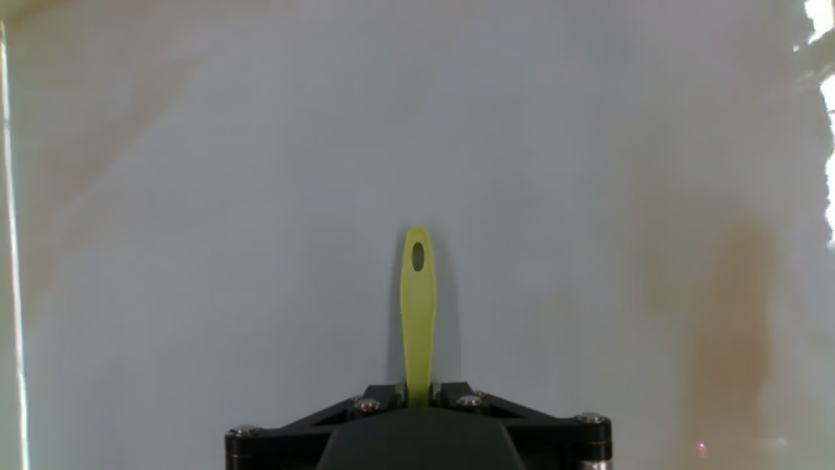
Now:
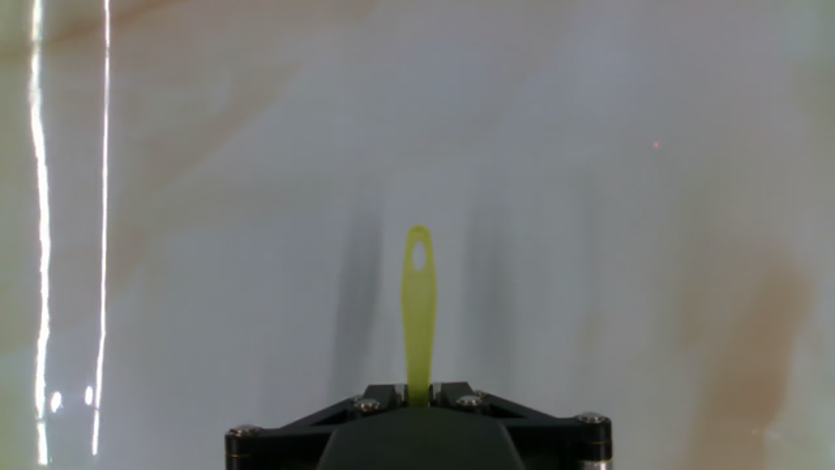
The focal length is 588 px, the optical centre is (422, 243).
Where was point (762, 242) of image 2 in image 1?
[719, 186]
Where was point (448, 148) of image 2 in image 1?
[376, 124]
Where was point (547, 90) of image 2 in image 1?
[473, 54]
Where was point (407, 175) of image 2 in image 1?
[336, 157]
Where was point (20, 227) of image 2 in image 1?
out of view
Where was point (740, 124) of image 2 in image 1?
[677, 68]
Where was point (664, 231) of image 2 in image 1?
[616, 187]
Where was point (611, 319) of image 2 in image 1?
[573, 286]
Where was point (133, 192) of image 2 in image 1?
[37, 208]
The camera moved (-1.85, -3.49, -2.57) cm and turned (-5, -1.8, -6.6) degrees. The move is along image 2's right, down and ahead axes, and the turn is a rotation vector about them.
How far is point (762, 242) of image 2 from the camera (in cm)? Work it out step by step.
Same point in image 1: (719, 186)
Lens distortion: small
Without the rotation = (719, 186) rotated by (5, 1.8, 6.6) degrees = (753, 169)
Shift in y = 169 - 242 = -73 px
Pixels from centre = 169 - 243 = -74 px
Depth = (focal length · move down - pixels from centre · move ahead) / shift = (588 · (-3.49) - (-74) · (-2.57)) / (-73) = (-2052.12 - 190.18) / (-73) = -2242.3 / (-73) = 30.7 cm
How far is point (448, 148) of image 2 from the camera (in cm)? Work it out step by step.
Same point in image 1: (376, 124)
Lens distortion: small
Without the rotation = (376, 124) rotated by (5, 1.8, 6.6) degrees = (411, 66)
Shift in y = 66 - 148 = -82 px
Pixels from centre = 66 - 243 = -177 px
Depth = (focal length · move down - pixels from centre · move ahead) / shift = (588 · (-3.49) - (-177) · (-2.57)) / (-82) = (-2052.12 - 454.89) / (-82) = -2507.01 / (-82) = 30.6 cm
